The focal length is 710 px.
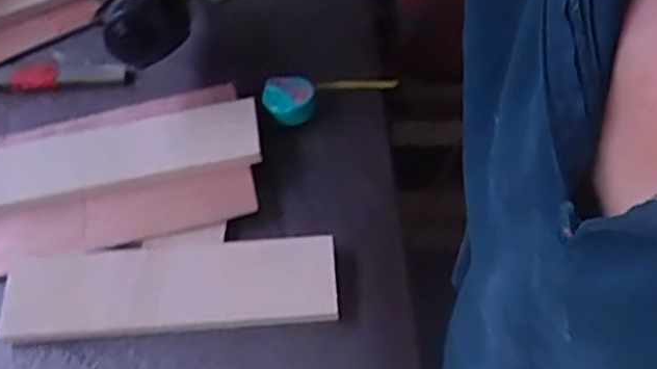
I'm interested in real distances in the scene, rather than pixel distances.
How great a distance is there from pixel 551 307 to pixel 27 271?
648mm

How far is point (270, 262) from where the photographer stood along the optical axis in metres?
0.786

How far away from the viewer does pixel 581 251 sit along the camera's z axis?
26.2 cm

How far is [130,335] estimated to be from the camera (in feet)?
2.480

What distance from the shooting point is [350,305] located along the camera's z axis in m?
0.755

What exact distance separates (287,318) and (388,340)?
10.9cm

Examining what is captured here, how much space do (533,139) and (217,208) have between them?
0.578 m

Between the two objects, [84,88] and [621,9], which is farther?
[84,88]

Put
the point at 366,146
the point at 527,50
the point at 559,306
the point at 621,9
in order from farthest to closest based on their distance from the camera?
the point at 366,146 > the point at 527,50 > the point at 559,306 > the point at 621,9

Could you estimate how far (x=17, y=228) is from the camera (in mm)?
830

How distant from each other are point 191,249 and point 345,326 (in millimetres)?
197

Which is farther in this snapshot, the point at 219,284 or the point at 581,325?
the point at 219,284

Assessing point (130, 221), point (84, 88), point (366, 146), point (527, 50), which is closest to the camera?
point (527, 50)

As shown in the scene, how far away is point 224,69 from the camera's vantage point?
1.201m

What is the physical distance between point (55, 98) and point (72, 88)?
0.099 feet

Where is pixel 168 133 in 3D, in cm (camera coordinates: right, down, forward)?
(-20.4, -6.5, 90.9)

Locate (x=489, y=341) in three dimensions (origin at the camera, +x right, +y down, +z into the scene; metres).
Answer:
(0.088, 0.086, 0.387)

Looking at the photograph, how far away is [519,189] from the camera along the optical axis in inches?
12.71

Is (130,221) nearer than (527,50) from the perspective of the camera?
No

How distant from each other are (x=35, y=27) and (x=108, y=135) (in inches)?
17.54

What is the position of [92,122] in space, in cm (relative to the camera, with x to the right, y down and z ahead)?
(-31.9, -8.4, 95.9)

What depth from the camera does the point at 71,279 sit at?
782 mm

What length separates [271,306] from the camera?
76.3 centimetres
